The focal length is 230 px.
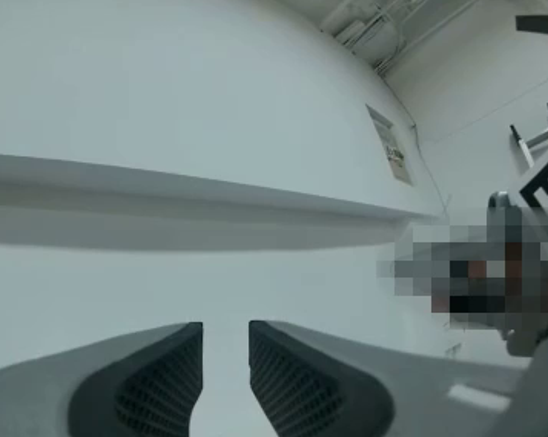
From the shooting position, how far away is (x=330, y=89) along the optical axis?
42.87 inches

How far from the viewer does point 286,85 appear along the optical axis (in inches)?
32.92

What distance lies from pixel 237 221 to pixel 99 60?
57.9 cm

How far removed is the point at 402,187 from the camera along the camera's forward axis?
1274 millimetres

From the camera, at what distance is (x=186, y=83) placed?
20.92 inches

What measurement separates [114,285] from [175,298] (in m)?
0.15

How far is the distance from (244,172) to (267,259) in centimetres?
30.3

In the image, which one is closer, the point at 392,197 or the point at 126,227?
the point at 126,227

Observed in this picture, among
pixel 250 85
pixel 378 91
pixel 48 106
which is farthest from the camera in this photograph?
pixel 378 91

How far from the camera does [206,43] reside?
0.63 metres

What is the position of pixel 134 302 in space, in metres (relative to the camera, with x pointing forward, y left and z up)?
(0.458, 0.319, -0.202)

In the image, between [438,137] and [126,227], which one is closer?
[126,227]

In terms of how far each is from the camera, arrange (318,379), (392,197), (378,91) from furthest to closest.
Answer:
1. (378,91)
2. (392,197)
3. (318,379)

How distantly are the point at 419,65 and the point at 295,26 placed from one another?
1.33 metres

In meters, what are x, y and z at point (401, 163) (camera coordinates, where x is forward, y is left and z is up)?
(1.431, -0.827, 0.348)

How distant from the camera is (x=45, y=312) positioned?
1.066ft

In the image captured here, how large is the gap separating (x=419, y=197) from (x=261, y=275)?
4.203ft

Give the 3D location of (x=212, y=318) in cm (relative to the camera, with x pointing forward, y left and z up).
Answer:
(57.0, 15.6, -26.7)

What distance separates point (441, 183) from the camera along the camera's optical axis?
1702mm

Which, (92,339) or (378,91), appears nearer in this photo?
(92,339)

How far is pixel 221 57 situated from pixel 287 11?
3.354ft

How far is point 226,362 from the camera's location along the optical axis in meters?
0.56

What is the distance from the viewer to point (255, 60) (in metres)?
0.77
